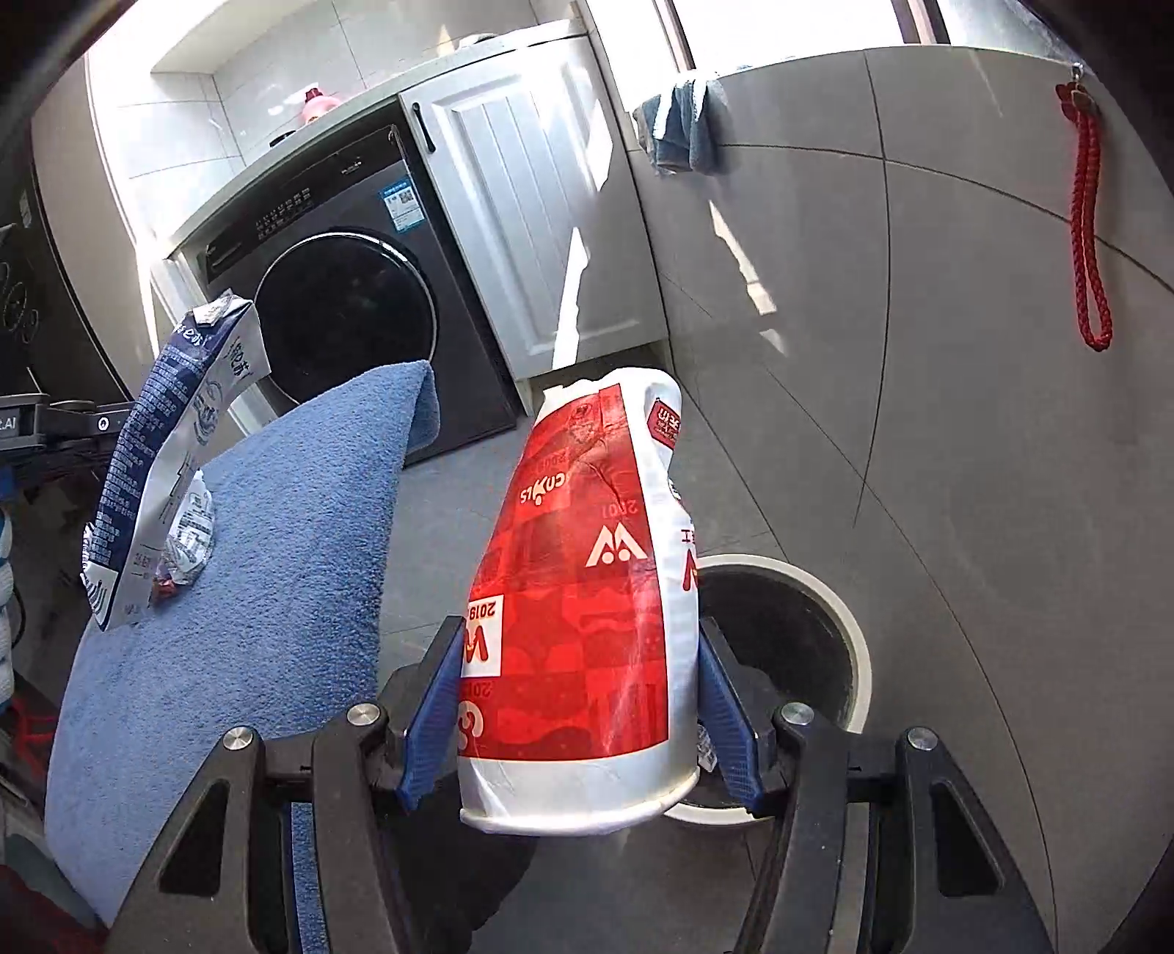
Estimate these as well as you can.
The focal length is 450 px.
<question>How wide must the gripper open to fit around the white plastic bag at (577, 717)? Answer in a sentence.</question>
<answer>To grasp the white plastic bag at (577, 717), the gripper must open about 56 mm.</answer>
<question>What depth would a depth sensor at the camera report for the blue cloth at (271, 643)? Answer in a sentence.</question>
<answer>Measured from the camera, the blue cloth at (271, 643) is 215 mm away.</answer>
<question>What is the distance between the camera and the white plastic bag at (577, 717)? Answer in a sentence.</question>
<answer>In this image, the depth of the white plastic bag at (577, 717) is roughly 89 mm.</answer>
